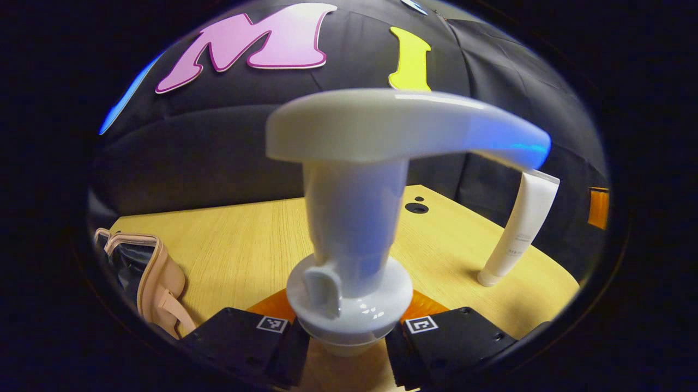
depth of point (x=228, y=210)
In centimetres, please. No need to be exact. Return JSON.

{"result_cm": 35}

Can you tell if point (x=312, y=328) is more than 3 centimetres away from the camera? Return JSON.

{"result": true}

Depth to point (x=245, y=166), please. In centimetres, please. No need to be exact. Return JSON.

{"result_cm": 33}

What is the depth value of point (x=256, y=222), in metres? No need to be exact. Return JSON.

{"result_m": 0.32}

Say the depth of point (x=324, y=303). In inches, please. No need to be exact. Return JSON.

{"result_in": 3}

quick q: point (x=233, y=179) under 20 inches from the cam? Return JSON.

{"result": true}

